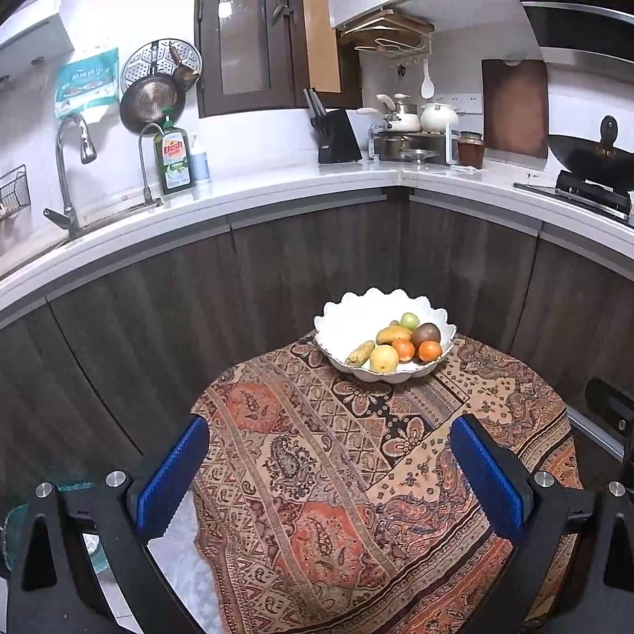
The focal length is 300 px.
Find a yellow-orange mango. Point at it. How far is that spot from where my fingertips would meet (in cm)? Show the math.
Where the fingertips would meet: pixel (329, 409), depth ≈ 13.1 cm
Yellow-orange mango: pixel (394, 334), depth ≈ 60.8 cm
Ahead = object depth - fingertip depth = 60.8 - 13.1 = 47.7 cm
Right of the fingertips ≈ 13.3 cm
Down from the fingertips ≈ -2.7 cm
Distance = √(ahead² + right² + down²) = √(47.7² + 13.3² + (-2.7)²) = 49.6 cm
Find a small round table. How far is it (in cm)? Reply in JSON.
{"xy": [504, 390], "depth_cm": 49.7}
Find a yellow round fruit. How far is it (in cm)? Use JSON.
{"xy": [385, 357], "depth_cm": 52.8}
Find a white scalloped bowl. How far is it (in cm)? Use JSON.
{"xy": [348, 317], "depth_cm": 67.2}
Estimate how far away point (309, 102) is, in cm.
90.1
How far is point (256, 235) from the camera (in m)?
0.573
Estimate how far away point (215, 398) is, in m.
0.532
